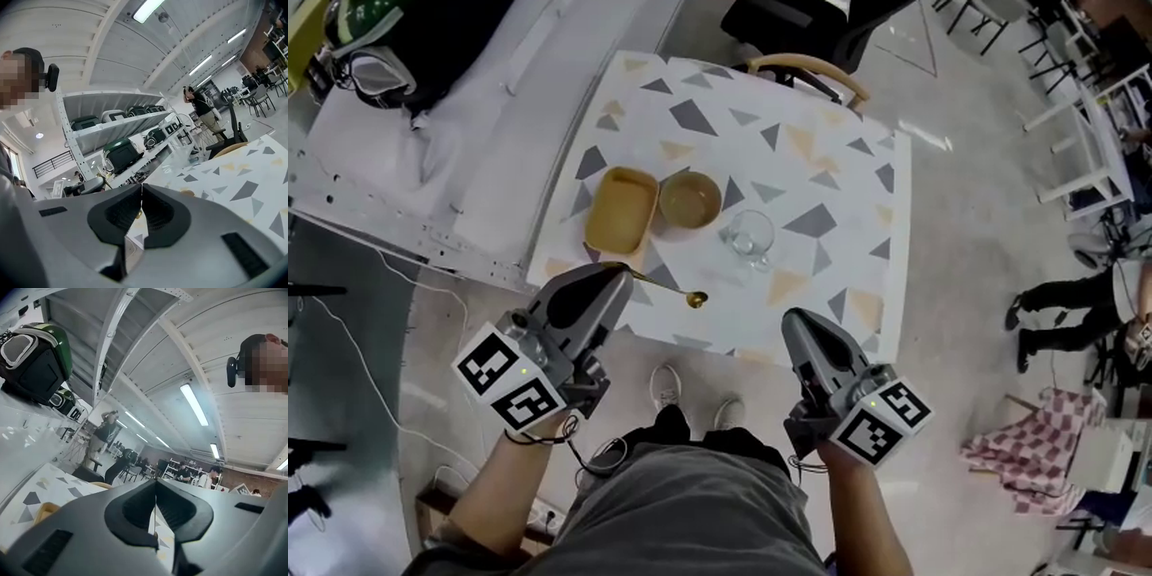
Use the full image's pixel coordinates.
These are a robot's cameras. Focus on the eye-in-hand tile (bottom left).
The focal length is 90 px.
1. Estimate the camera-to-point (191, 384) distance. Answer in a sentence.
The depth of point (191, 384) is 1.64 metres.
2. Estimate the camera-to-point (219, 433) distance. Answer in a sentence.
The depth of point (219, 433) is 2.01 metres.
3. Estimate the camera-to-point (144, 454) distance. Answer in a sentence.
The depth of point (144, 454) is 4.81 metres.
